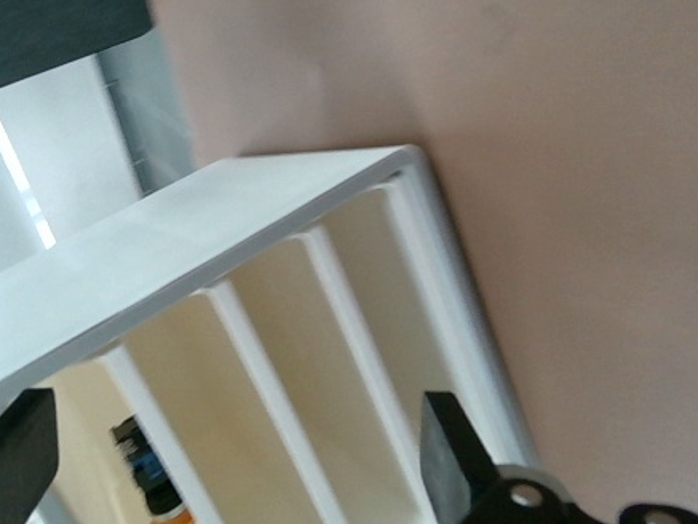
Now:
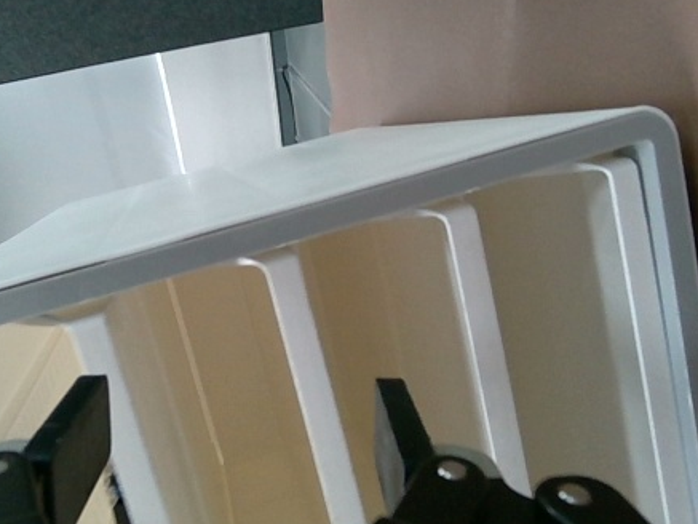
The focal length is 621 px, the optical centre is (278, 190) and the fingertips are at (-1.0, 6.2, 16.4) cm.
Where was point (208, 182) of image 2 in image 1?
[128, 236]
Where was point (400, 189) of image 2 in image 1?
[279, 226]
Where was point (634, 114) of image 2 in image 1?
[400, 150]
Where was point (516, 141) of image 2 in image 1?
[339, 181]
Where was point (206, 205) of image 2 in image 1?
[150, 258]
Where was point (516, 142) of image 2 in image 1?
[339, 182]
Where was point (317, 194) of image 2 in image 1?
[231, 241]
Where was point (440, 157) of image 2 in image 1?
[297, 199]
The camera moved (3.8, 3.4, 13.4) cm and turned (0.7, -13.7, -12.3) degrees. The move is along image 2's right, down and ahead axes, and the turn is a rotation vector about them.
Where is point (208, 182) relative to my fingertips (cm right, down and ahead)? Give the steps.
Match in image 1: (128, 236)
Lens distortion: small
Corrected for the turn = (128, 236) rotated by (-0.7, 13.7, 12.3) degrees = (271, 226)
Disparity in x = 271 − 208 = 63 px
Pixels from centre = 271 − 278 = -7 px
Depth = (focal length × move right − pixels from centre × move ahead) / disparity = (621 × 3.8 − (-7) × 13.4) / 63 = (2359.8 − (-93.8)) / 63 = 2453.6 / 63 = 38.9 cm
Right of the camera = (x − centre x) × depth / focal length = (208 − 278) × 38.9 / 621 = -4.4 cm
Down from the camera = (y − centre y) × depth / focal length = (182 − 190) × 38.9 / 621 = -0.5 cm
From the fingertips = (right, down, depth) − fingertips = (-4.4, -0.5, 38.9) − (-1.0, 6.2, 16.4) = (-3.4, -6.7, 22.5) cm
Between the fingers? no
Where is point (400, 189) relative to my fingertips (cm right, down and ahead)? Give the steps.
Match in image 1: (279, 226)
Lens distortion: small
Corrected for the turn = (279, 226) rotated by (-0.7, 13.7, 12.3) degrees = (420, 250)
Disparity in y = 250 − 189 = 61 px
Pixels from centre = 250 − 190 = 60 px
Depth = (focal length × move down − pixels from centre × move ahead) / disparity = (621 × 3.4 − 60 × 13.4) / 61 = (2111.4 − 804) / 61 = 1307.4 / 61 = 21.4 cm
Right of the camera = (x − centre x) × depth / focal length = (400 − 278) × 21.4 / 621 = 4.2 cm
Down from the camera = (y − centre y) × depth / focal length = (189 − 190) × 21.4 / 621 = 0.0 cm
From the fingertips = (right, down, depth) − fingertips = (4.2, 0.0, 21.4) − (-1.0, 6.2, 16.4) = (5.2, -6.2, 5.0) cm
Between the fingers? no
